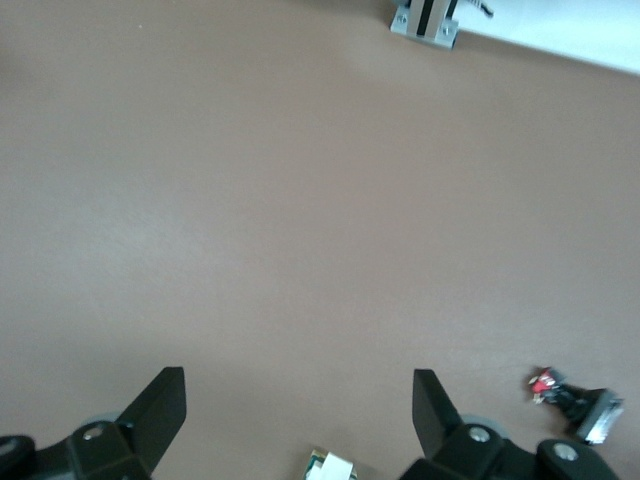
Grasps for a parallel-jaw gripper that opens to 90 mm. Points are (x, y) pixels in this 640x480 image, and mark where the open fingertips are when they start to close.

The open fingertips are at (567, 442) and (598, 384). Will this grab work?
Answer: Yes

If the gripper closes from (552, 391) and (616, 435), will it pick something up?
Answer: No

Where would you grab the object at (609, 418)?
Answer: [[563, 446], [564, 361]]

